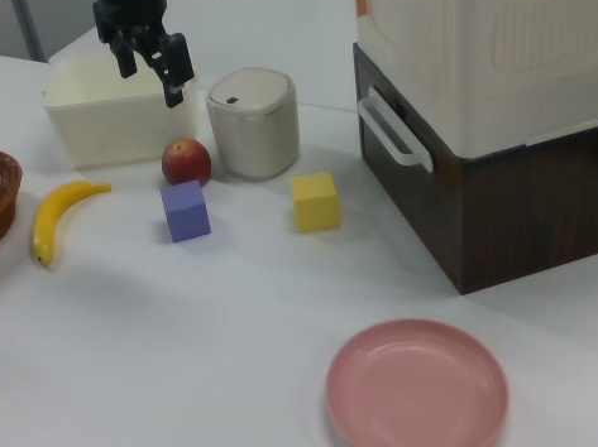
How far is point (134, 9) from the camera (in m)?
0.833
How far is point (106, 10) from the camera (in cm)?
84.3
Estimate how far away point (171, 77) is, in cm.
87.1
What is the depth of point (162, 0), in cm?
85.5
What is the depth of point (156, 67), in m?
0.880
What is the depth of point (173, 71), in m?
0.861
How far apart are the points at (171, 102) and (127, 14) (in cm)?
12.7
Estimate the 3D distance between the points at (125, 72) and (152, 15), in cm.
14.1
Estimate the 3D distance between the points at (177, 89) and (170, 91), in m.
0.009
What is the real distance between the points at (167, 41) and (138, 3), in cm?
5.1
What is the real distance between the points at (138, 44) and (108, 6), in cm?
5.8
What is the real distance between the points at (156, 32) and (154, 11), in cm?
2.6
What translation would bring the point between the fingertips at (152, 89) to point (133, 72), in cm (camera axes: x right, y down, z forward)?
-2.8, -2.3, 2.5
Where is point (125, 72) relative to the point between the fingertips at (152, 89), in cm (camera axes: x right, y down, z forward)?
-3.6, -2.2, 1.6
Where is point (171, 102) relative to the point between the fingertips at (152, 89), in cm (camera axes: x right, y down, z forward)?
2.8, 1.9, -3.7
